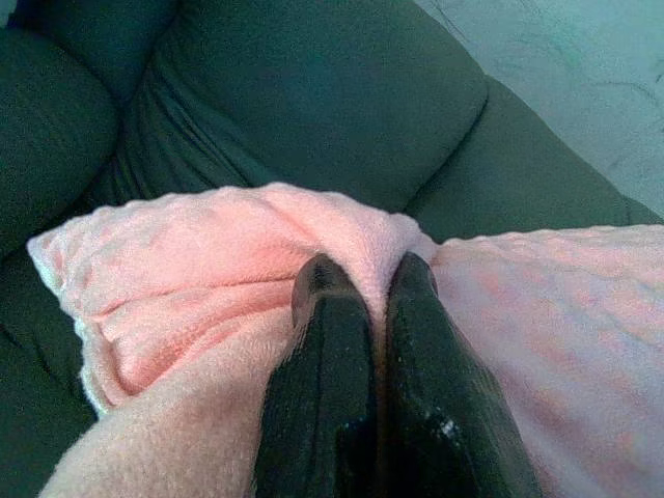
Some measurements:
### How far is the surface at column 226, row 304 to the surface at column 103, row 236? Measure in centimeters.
Straight line: 7.3 cm.

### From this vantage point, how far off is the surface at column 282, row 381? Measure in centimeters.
Close to 6.5 cm.

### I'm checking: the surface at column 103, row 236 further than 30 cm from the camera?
No

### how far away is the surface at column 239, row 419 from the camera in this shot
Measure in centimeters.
That's 7.1 cm.

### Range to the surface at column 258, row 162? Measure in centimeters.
63.2 cm.

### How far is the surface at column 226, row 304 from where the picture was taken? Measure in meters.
Estimated at 0.108 m.

